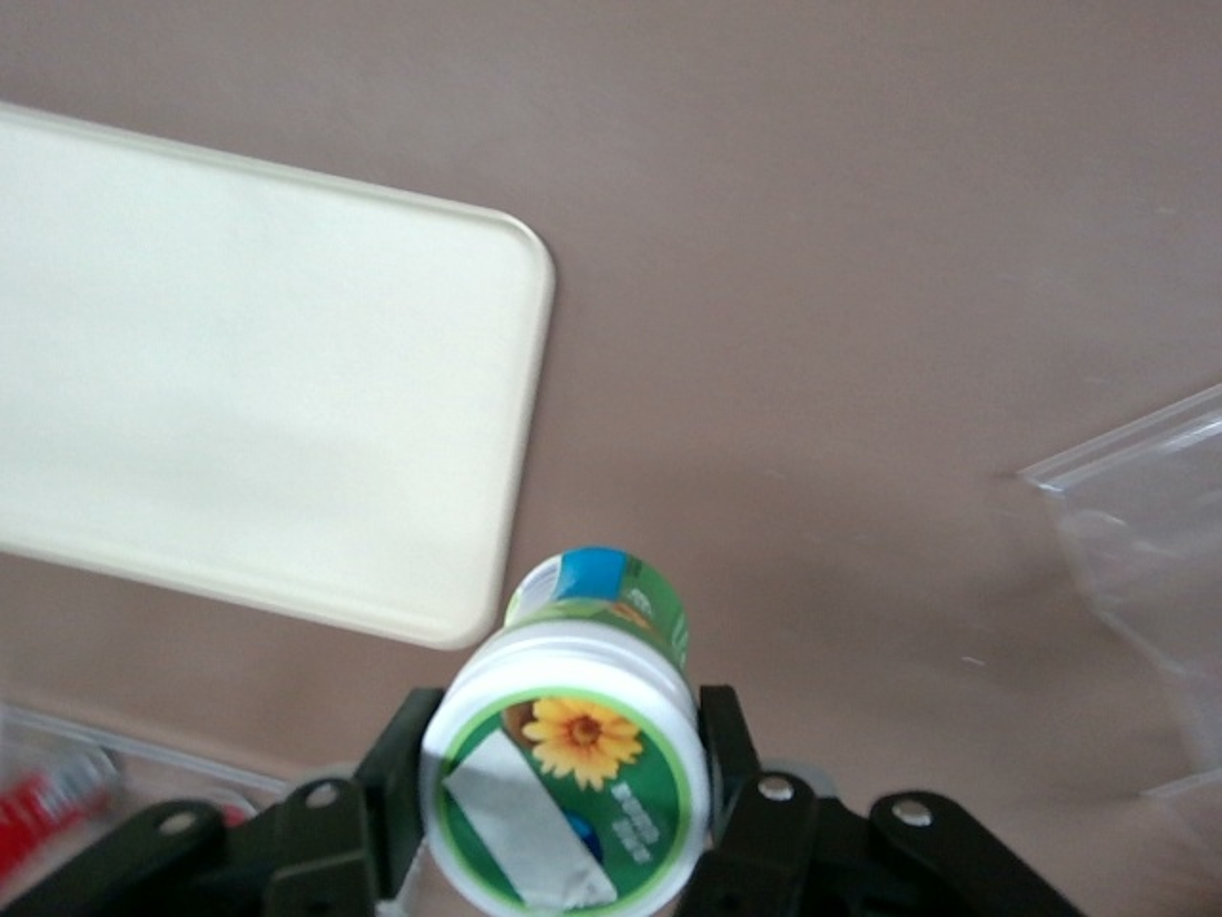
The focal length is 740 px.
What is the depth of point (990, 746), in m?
0.470
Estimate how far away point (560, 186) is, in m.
0.413
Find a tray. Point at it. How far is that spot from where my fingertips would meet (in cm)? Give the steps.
Where the fingertips would meet: at (573, 712), depth ≈ 15.5 cm
Tray: at (230, 383), depth ≈ 44.9 cm
Forward = object depth - fingertip depth = 44.9 - 15.5 = 29.4 cm
Right of the fingertips ≈ -23.0 cm
Down from the fingertips ≈ -10.0 cm
Straight-line distance = √(forward² + right² + down²) = √(29.4² + (-23.0)² + (-10.0)²) = 38.6 cm
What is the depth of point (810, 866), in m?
0.090
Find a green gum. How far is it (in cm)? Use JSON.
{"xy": [573, 767], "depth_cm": 12.9}
